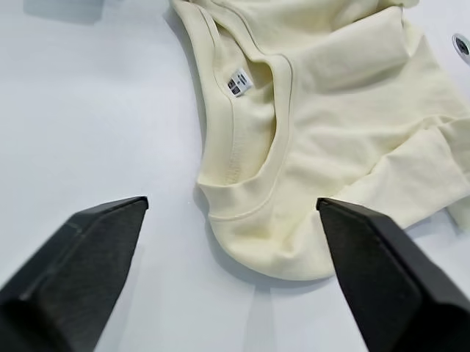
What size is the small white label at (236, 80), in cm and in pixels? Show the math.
True size ≈ 1.5 cm
Endpoints: (232, 75), (245, 91)
Apparent size = sqrt((245 - 232)^2 + (91 - 75)^2) = 21 px
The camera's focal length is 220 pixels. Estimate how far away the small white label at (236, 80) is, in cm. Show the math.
Depth = focal length * true size / apparent size = 220 * 1.5 / 21 = 15.7 cm
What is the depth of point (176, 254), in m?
0.117
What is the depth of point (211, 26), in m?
0.159
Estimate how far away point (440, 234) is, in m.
0.194
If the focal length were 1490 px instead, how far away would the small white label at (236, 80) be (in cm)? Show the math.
Depth = focal length * true size / apparent size = 1490 * 1.5 / 21 = 106.4 cm
